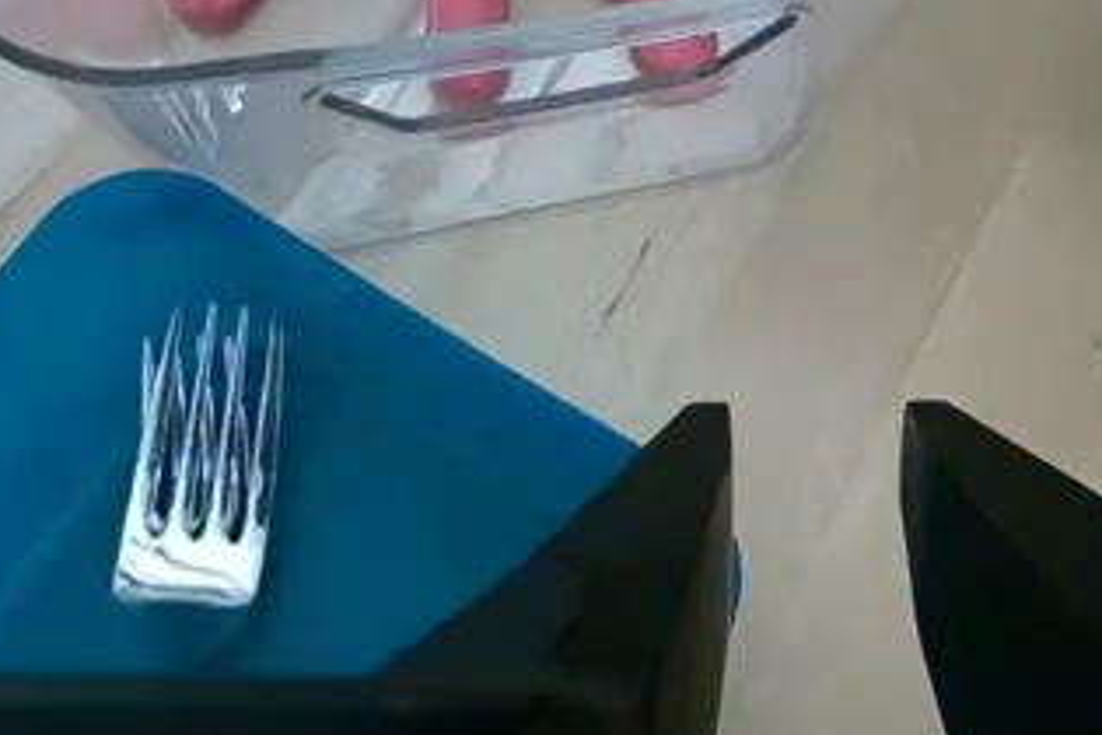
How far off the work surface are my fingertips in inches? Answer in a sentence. The drop is 5.5 inches.
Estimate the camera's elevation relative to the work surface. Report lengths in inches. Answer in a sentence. The camera is at 9.8 inches.
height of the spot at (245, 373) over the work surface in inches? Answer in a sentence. Its height is 0.7 inches.
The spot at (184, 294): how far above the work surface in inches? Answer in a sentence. It's 1.2 inches up.
